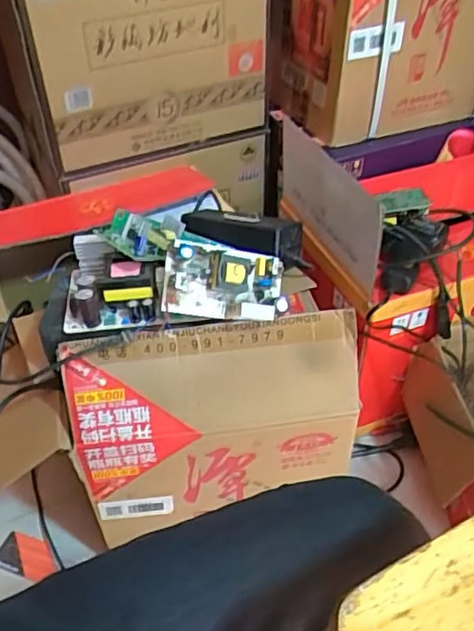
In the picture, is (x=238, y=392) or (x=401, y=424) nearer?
(x=238, y=392)

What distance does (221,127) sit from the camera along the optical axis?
1082 mm

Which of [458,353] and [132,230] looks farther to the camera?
[458,353]

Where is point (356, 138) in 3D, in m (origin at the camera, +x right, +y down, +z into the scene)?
(0.193, -0.284, 1.037)

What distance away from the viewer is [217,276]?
1.977 ft

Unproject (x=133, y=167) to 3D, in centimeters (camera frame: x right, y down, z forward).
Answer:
(-17.3, -24.5, 104.2)

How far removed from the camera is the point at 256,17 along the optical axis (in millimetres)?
972

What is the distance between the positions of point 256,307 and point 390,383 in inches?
15.88

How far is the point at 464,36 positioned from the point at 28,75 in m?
0.66

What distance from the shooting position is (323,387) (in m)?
0.64

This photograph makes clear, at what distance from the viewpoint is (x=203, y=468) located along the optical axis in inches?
27.02

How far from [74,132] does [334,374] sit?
60.0 cm

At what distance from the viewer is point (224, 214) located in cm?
82.9

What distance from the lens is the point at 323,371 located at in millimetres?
635

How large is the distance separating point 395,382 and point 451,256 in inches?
7.79

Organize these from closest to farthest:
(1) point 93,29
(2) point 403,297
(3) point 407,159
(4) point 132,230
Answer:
1. (4) point 132,230
2. (2) point 403,297
3. (1) point 93,29
4. (3) point 407,159

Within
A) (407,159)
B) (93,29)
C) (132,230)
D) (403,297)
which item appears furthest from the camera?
(407,159)

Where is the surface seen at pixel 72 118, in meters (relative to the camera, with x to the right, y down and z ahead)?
(-0.253, -0.300, 0.958)

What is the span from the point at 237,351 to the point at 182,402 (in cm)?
7.9

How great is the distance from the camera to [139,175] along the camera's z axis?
3.466ft

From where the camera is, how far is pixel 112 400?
630 millimetres

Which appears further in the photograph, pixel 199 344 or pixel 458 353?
pixel 458 353

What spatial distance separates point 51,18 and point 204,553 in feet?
2.52
